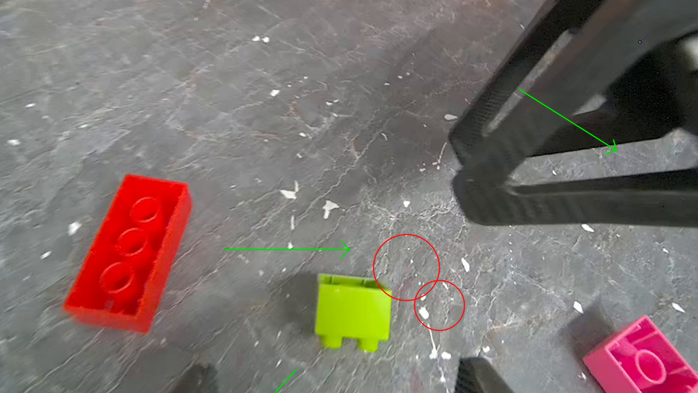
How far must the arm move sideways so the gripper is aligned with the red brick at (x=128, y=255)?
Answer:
Left by 9.6 centimetres
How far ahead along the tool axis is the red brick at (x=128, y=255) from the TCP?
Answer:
Around 9.0 centimetres
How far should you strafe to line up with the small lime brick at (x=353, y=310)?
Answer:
Right by 0.6 centimetres
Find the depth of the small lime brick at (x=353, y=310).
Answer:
Around 18.5 centimetres
